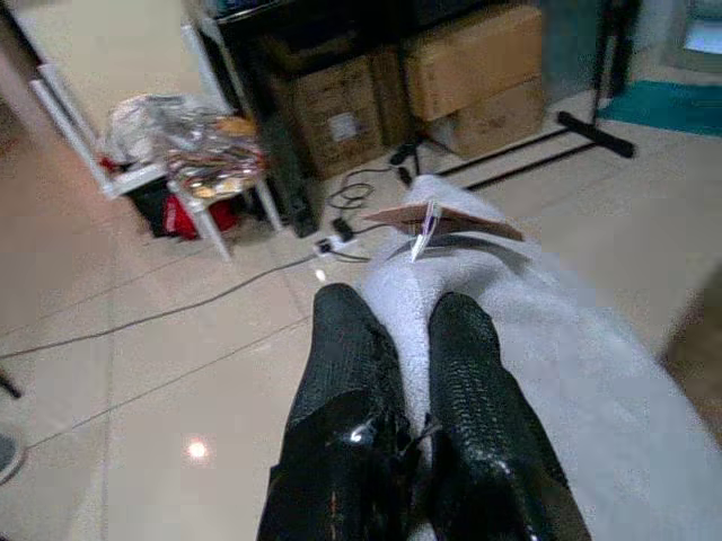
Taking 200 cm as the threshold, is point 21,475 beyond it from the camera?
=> no
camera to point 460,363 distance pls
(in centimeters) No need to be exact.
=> 7 cm
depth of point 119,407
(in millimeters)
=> 1157 mm
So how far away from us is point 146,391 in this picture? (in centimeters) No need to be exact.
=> 117 cm
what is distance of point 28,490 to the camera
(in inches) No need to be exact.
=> 41 in
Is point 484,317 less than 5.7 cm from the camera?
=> no
